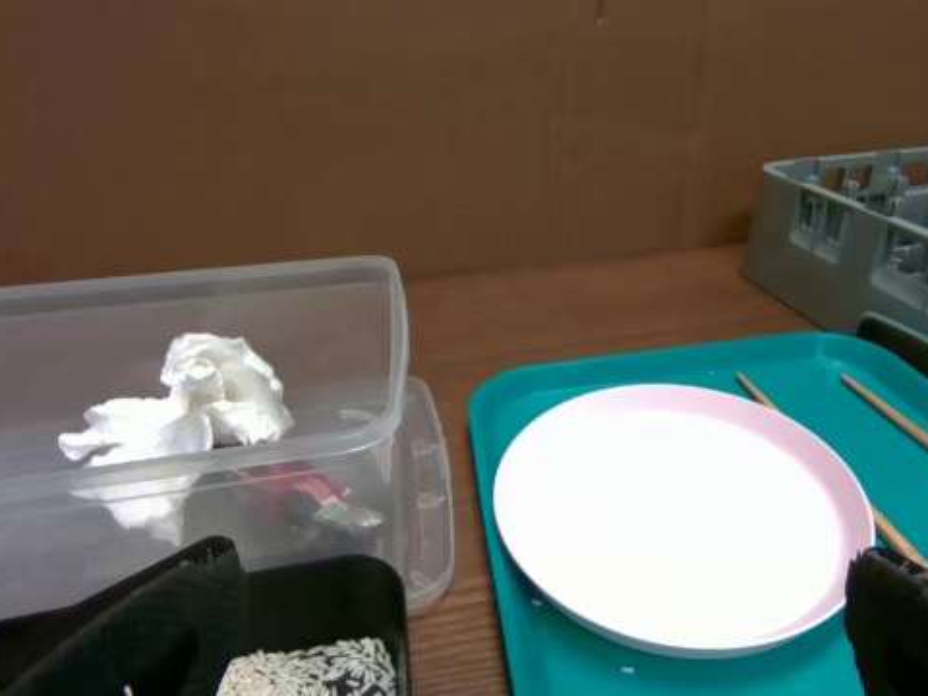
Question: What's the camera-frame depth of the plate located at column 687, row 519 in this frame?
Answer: 325 mm

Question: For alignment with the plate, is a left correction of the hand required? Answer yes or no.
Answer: no

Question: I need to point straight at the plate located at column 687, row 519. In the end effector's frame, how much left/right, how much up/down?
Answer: 71 mm to the right and 149 mm down

